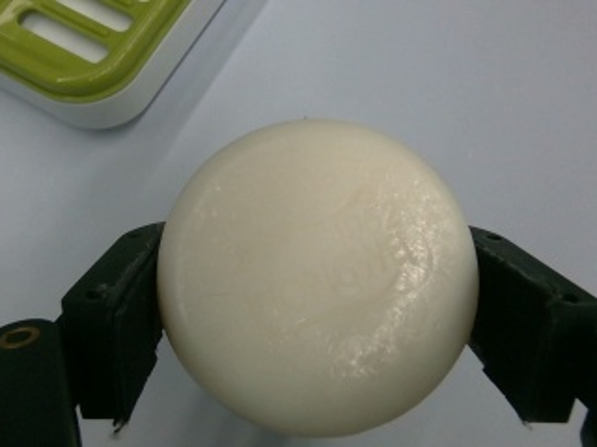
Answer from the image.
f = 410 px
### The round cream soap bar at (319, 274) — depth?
7.3 cm

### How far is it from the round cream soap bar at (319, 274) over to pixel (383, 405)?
2.4 cm

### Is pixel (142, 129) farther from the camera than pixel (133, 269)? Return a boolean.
true

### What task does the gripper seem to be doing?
It seems to be moving a bar of soap, perhaps to or from a soap dish.

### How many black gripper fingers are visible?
There are two black gripper fingers.

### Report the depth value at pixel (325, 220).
7.5 cm

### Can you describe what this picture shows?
A round, cream-colored object that looks like a bar of soap is held between two black gripper fingers above a pale surface, with part of a green and white slotted dish in the top left corner.

